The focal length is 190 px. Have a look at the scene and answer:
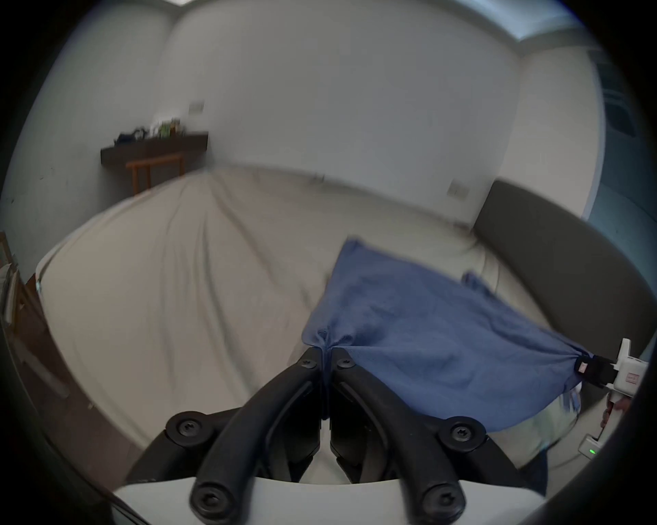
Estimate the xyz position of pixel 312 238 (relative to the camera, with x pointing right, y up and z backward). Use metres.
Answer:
(-0.047, 0.072, -0.560)

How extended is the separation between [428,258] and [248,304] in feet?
2.02

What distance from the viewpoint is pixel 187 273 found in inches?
12.88

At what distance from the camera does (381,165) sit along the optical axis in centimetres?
120.3

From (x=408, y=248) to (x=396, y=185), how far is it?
0.79 meters

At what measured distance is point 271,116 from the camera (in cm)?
108.6

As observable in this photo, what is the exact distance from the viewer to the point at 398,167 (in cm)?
118.9

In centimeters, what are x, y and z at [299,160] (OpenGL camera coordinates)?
(-20.5, 73.6, -125.1)

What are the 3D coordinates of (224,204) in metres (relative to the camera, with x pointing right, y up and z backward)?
(-0.374, 0.211, -0.617)

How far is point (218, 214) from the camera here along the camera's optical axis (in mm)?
549

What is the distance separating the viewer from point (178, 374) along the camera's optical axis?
185mm

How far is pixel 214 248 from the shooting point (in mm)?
412

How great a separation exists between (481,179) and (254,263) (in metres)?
1.63

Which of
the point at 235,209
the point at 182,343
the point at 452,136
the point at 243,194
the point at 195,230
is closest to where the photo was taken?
the point at 182,343

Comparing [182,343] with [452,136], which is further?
[452,136]

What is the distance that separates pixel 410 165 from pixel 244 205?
1120mm

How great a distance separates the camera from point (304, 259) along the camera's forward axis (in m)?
0.46

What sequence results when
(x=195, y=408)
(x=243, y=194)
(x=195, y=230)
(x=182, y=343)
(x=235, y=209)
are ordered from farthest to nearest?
1. (x=243, y=194)
2. (x=235, y=209)
3. (x=195, y=230)
4. (x=182, y=343)
5. (x=195, y=408)

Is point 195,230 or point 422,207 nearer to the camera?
point 195,230

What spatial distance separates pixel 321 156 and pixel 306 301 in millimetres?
1191

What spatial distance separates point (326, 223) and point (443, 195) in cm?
108.7

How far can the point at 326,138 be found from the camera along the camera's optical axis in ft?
3.77
